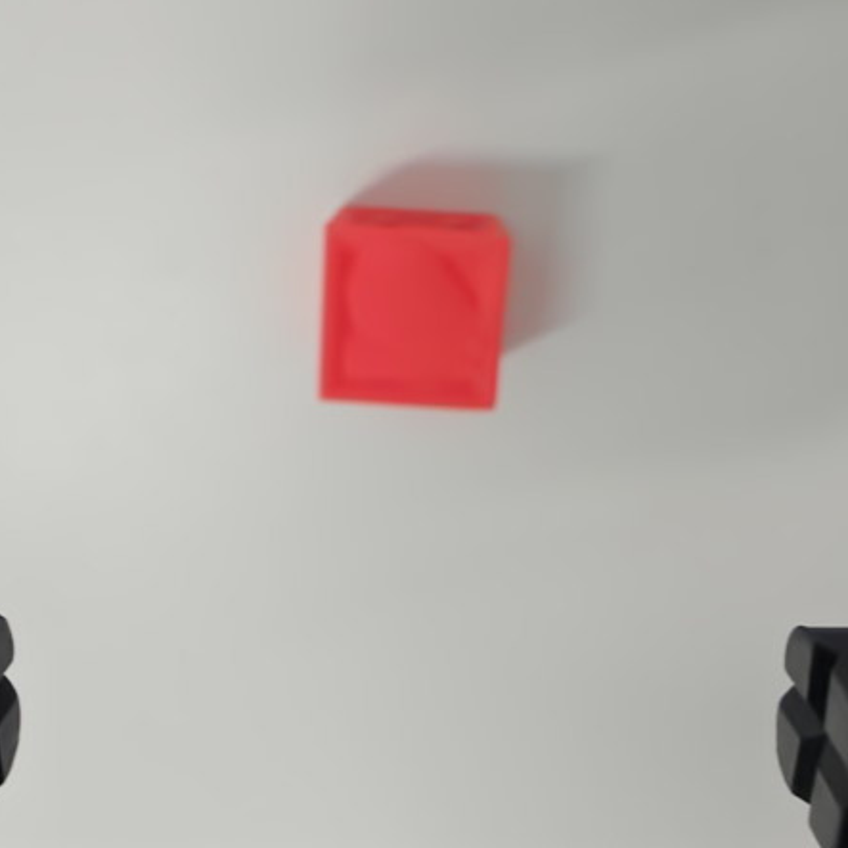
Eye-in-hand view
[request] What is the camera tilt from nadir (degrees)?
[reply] Around 18 deg.
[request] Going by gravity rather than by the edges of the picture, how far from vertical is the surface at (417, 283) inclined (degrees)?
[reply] Around 88 deg.
